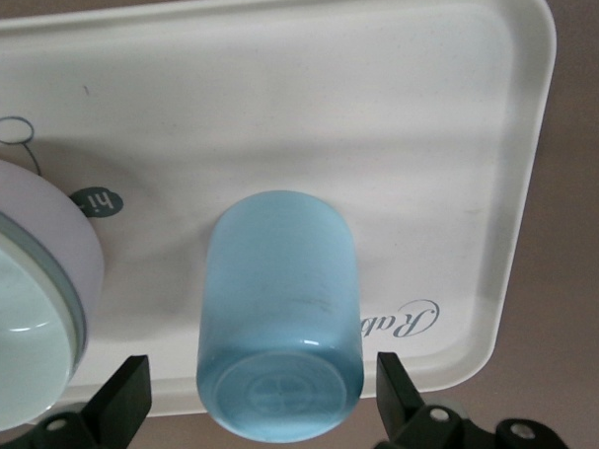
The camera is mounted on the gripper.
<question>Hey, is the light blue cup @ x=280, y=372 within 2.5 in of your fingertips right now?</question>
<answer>Yep</answer>
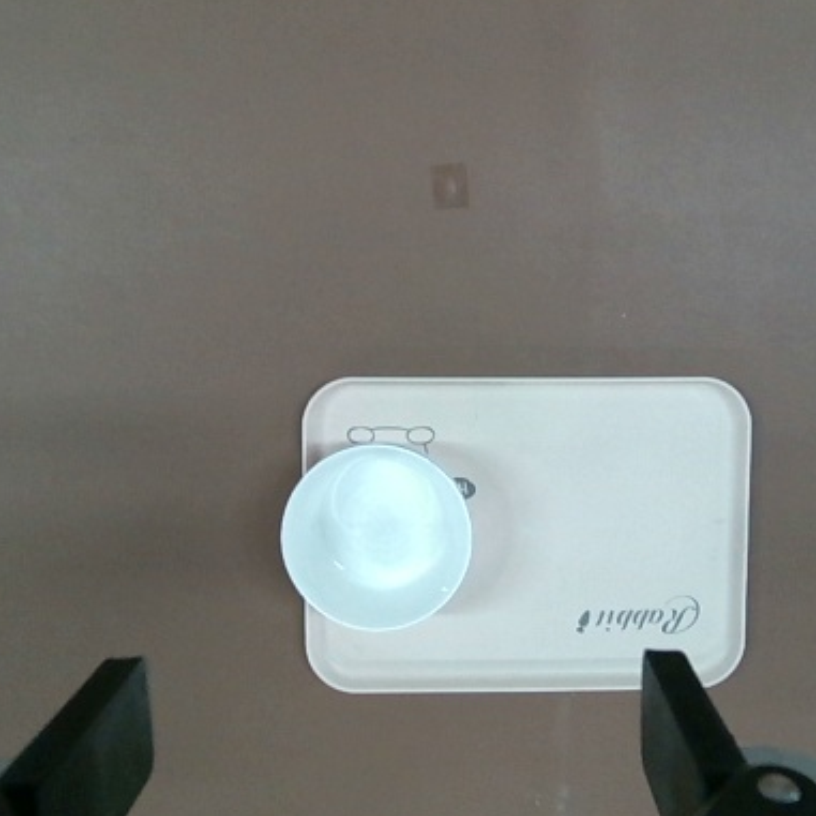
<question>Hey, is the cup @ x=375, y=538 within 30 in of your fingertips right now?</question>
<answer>Yep</answer>
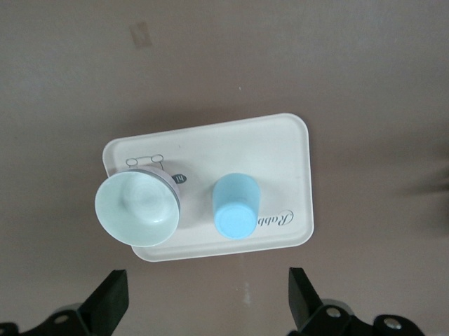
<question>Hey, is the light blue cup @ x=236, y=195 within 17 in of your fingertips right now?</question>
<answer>Yep</answer>
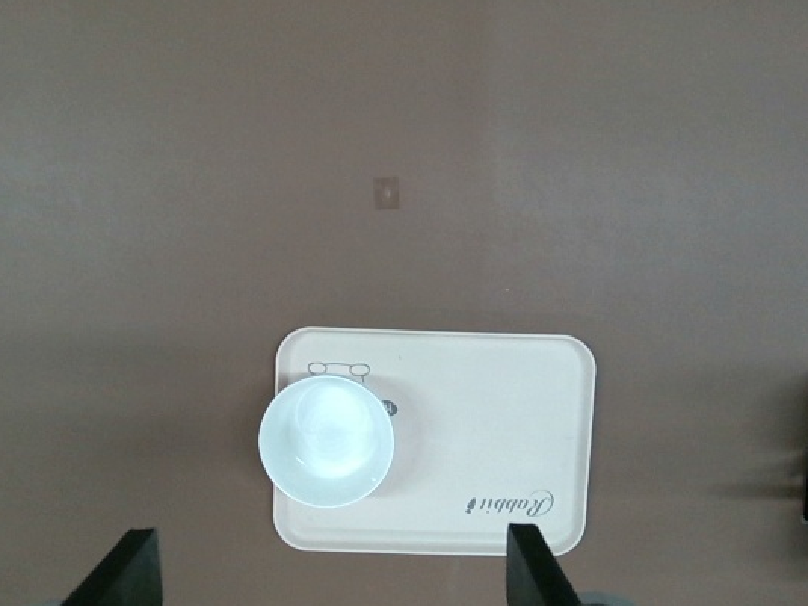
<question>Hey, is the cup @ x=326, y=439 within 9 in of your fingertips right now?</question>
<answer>Nope</answer>
